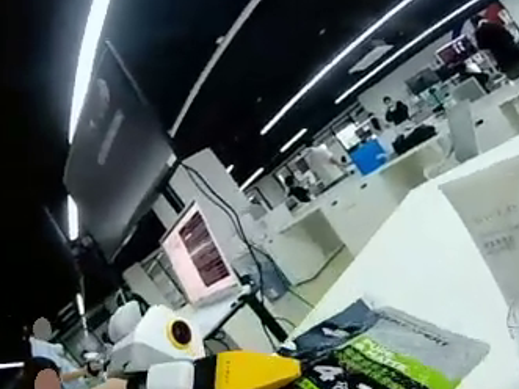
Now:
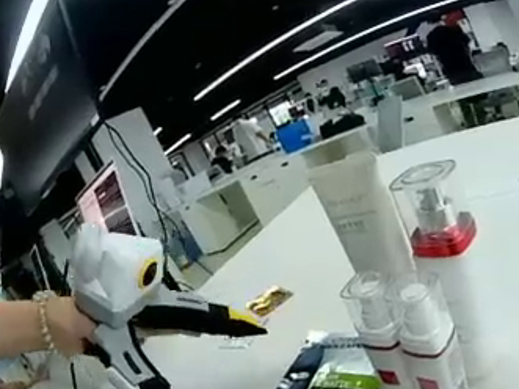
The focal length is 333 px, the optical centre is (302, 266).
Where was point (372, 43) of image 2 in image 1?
[423, 51]
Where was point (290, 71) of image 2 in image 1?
[350, 92]
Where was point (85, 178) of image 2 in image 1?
[165, 221]
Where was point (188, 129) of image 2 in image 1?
[260, 163]
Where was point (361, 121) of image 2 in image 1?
[432, 132]
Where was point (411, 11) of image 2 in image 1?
[453, 11]
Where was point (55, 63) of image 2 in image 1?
[118, 108]
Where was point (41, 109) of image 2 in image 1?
[110, 155]
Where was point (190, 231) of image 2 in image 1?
[276, 263]
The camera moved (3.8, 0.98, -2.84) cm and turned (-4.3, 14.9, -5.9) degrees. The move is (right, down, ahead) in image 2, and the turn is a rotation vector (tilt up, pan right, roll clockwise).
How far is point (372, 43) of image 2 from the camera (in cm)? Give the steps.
Match in image 1: (423, 51)
Lens distortion: too large to triangulate
Depth ~ 496.0 cm
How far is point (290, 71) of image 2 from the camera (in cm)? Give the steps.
Match in image 1: (350, 92)
Lens distortion: too large to triangulate
Depth ~ 538.0 cm
